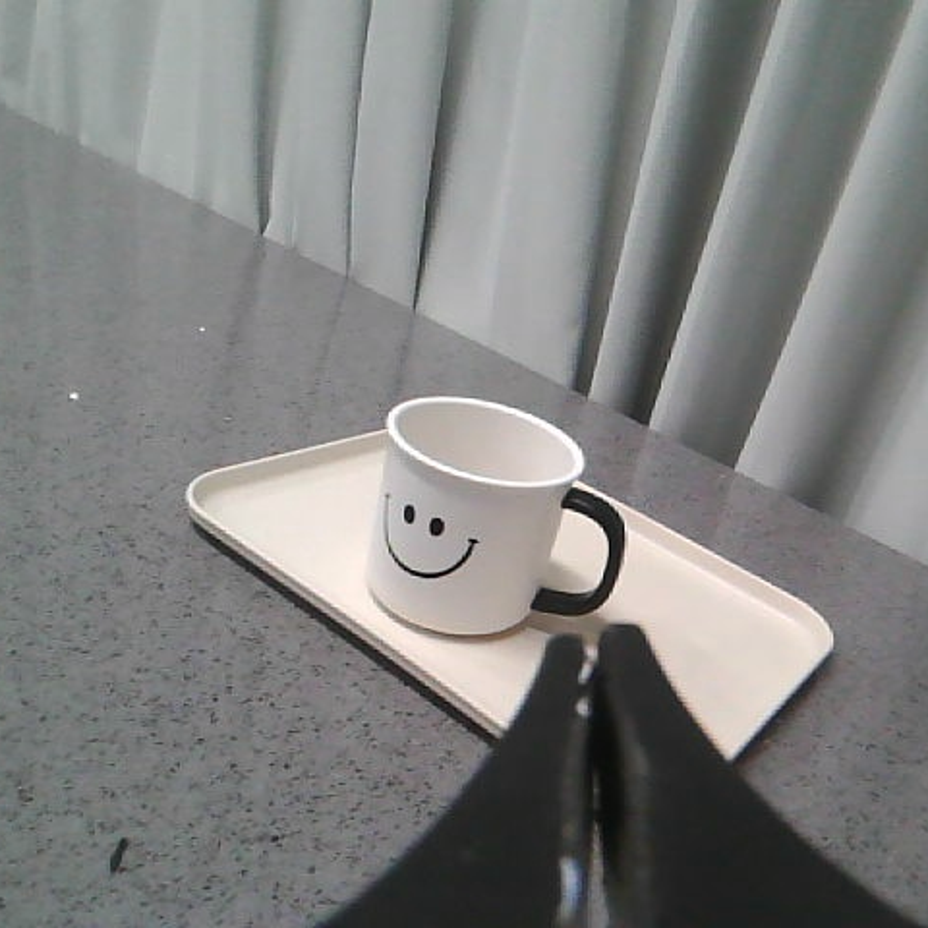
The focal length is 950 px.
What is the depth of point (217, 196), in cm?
102.5
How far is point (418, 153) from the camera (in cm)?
85.1
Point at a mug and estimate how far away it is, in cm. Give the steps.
Position in the image: (488, 521)
Endpoints: (377, 505), (623, 537)
Size in pixels = √((623 - 377)² + (537 - 505)²) = 248 px
True size ≈ 11.4 cm
Distance = focal length × true size / size in pixels = 950 × 11.4 / 248 = 43.7 cm
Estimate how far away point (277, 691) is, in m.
0.392
